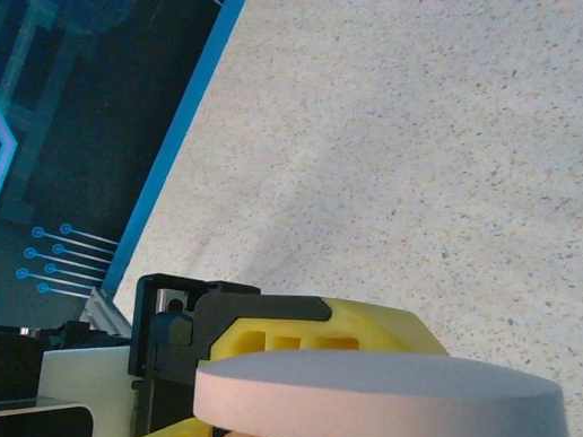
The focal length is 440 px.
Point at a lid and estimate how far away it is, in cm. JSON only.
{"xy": [374, 401], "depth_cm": 5.5}
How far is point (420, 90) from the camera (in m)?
0.409
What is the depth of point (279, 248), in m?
0.493
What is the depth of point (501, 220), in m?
0.336
